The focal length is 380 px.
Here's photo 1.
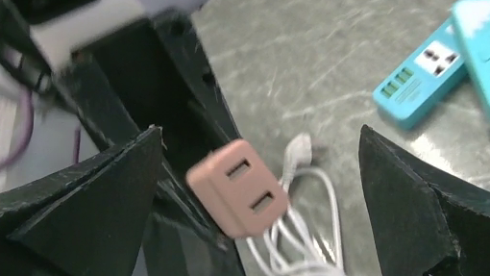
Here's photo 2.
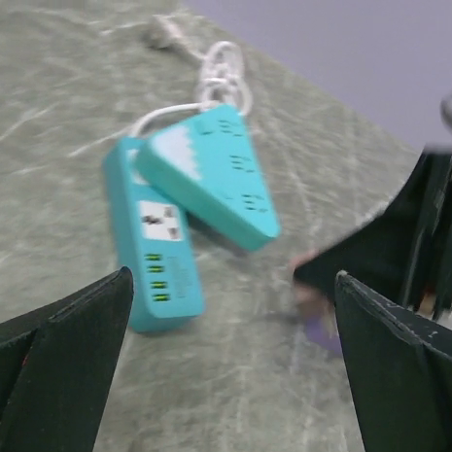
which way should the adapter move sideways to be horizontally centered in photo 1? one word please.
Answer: Left
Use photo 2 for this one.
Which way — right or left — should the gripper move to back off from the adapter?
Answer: Right
